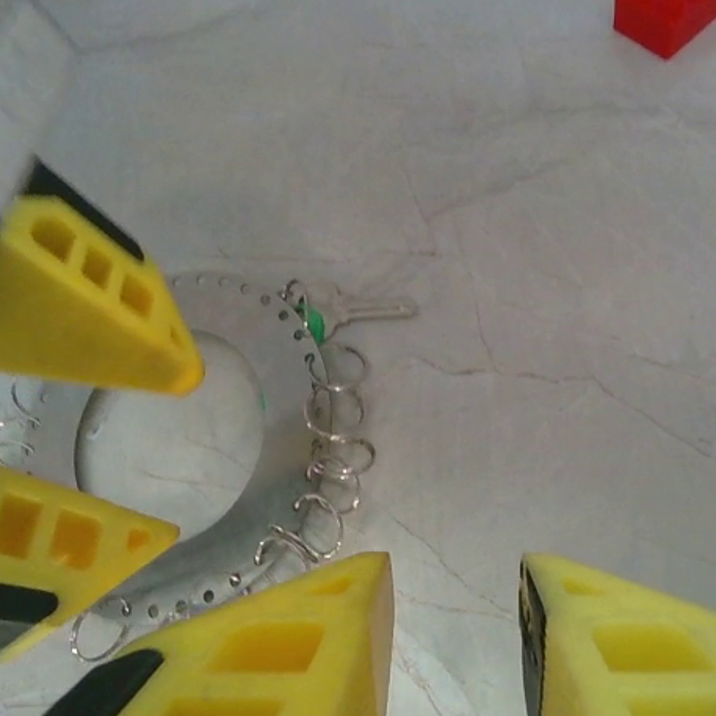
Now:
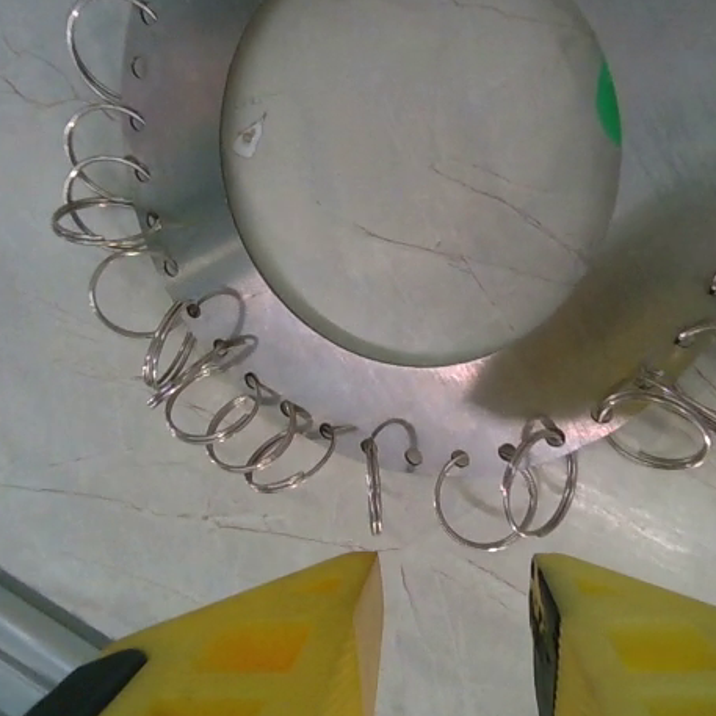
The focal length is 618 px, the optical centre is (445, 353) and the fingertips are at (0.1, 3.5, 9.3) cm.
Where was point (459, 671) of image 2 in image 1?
out of view
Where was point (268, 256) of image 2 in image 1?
[93, 491]
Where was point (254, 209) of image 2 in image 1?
[90, 466]
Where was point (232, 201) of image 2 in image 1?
[78, 463]
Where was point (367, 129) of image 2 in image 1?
[156, 421]
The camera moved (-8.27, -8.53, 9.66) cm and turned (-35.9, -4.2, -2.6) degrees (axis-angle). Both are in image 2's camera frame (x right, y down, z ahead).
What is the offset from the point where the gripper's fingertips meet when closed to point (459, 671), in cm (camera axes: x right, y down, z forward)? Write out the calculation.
Same point in image 1: out of view, so can't triangulate
Depth by eye ≈ 16.0 cm
Right of the camera = (x − centre x) × depth / focal length = (459 − 445) × 16.0 / 618 = 0.4 cm
Down from the camera = (y − centre y) × depth / focal length = (671 − 353) × 16.0 / 618 = 8.2 cm
From the fingertips = (right, down, depth) − fingertips = (0.4, 8.2, 16.0) − (0.1, 3.5, 9.3) = (0.3, 4.7, 6.7) cm
Between the fingers? no
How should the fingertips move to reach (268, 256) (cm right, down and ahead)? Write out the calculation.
Same point in image 1: (93, 491)
Lens distortion: small
Without the rotation = (93, 491) rotated by (35.9, 4.2, 2.6) degrees = (133, 73)
Parallax in y = 73 − 256 = -183 px
Pixels from centre = 73 − 353 = -280 px
Depth = (focal length × move down − pixels from centre × move ahead) / parallax = (618 × (-8.53) − (-280) × 9.66) / (-183) = (-5271.54 − (-2704.8)) / (-183) = -2566.74 / (-183) = 14.0 cm
Right of the camera = (x − centre x) × depth / focal length = (268 − 445) × 14.0 / 618 = -4.0 cm
Down from the camera = (y − centre y) × depth / focal length = (256 − 353) × 14.0 / 618 = -2.2 cm
From the fingertips = (right, down, depth) − fingertips = (-4.0, -2.2, 14.0) − (0.1, 3.5, 9.3) = (-4.1, -5.7, 4.7) cm
Between the fingers? no
